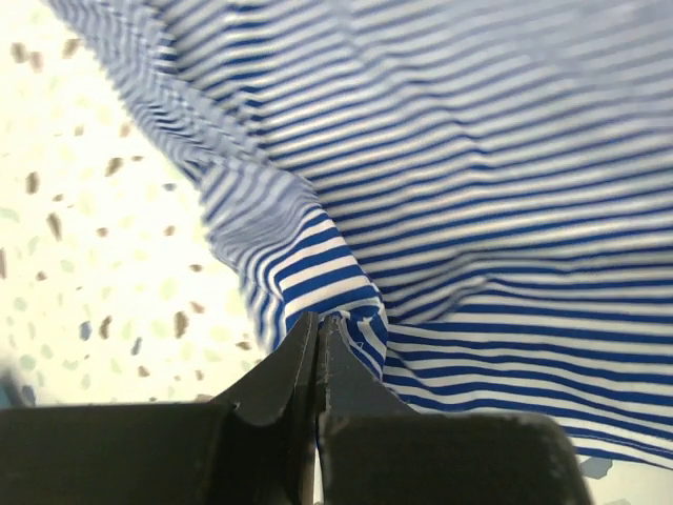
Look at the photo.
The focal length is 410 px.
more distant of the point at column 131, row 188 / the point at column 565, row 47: the point at column 131, row 188
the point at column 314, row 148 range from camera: 26 cm
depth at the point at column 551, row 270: 22 cm
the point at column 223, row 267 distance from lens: 28 cm
